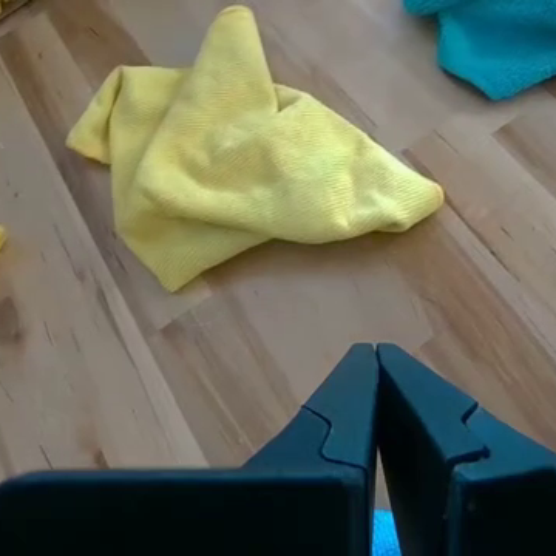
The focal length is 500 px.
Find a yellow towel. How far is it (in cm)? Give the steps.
Location: (246, 169)
Opposite edges: (118, 231), (330, 110)
Apparent span = √((330 - 118)² + (231 - 110)²) = 244 px
Actual span ≈ 13.6 cm
Distance from the camera = focal length × actual span / apparent span = 500 × 13.6 / 244 = 27.9 cm
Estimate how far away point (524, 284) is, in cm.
25.1
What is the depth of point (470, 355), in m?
0.243
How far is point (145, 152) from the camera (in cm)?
27.3
